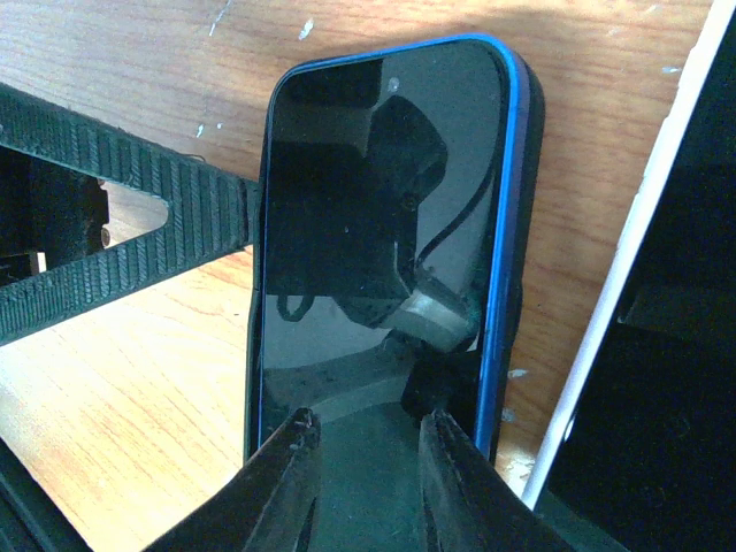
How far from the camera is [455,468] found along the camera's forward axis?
67mm

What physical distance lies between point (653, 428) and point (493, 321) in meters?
0.04

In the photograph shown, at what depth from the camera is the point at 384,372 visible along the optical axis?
105 mm

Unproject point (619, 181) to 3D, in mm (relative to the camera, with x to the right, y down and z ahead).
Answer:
(53, -19, 94)

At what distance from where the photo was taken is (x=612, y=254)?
0.10 meters

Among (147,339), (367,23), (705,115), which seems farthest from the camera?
(147,339)

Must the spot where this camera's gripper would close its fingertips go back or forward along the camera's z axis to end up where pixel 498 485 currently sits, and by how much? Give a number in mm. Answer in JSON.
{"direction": "back", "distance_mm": 33}

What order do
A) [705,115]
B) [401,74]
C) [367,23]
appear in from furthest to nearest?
[367,23] → [401,74] → [705,115]

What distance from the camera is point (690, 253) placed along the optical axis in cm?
7.9

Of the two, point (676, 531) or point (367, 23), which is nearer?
point (676, 531)

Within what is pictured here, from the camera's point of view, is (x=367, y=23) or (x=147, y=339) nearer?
(x=367, y=23)

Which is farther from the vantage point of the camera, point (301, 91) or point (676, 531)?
point (301, 91)

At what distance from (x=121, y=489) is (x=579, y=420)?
20.8 centimetres

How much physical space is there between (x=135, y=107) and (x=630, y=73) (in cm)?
17.3

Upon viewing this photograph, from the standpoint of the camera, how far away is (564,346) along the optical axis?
102mm

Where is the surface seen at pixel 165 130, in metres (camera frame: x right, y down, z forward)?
(-0.077, -0.055, 0.170)

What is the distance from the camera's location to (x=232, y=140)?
152 mm

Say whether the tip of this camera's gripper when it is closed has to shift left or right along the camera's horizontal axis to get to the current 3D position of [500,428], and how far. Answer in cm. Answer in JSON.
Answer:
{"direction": "right", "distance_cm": 3.1}

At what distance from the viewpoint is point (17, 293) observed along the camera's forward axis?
0.08 meters

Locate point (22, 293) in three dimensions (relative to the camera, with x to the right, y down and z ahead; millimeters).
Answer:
(-65, 4, 83)

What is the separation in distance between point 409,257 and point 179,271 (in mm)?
49

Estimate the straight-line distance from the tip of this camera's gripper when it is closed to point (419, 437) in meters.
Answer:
0.01

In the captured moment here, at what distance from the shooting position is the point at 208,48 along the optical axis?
15.4cm

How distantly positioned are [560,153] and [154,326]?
162 mm

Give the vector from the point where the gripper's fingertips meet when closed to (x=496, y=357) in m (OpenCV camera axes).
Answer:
(0.025, -0.016, -0.005)

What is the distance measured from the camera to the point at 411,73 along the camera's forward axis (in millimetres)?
96
